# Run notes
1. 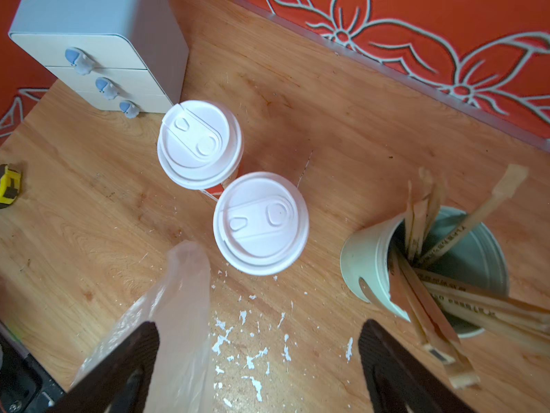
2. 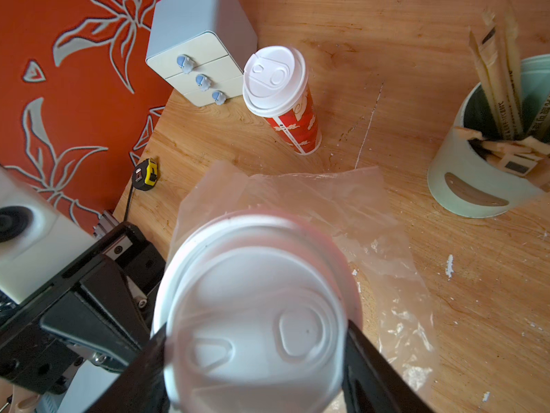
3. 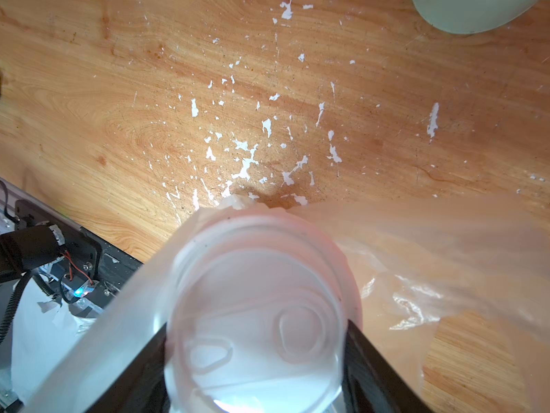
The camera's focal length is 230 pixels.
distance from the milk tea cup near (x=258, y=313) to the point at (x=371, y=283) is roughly 213mm
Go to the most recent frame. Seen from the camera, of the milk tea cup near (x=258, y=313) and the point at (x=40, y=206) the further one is the point at (x=40, y=206).
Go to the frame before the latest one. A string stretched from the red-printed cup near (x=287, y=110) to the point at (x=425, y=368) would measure 362mm.
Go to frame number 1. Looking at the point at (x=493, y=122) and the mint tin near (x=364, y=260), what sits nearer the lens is the mint tin near (x=364, y=260).
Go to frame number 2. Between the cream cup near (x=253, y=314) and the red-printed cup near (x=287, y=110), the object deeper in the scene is the red-printed cup.
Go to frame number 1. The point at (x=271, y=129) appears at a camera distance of 422mm.
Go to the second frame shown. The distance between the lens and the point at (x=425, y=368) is 322mm.
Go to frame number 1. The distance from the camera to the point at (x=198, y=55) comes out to 460mm.
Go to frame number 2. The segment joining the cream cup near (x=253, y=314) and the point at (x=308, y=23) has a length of 595mm.
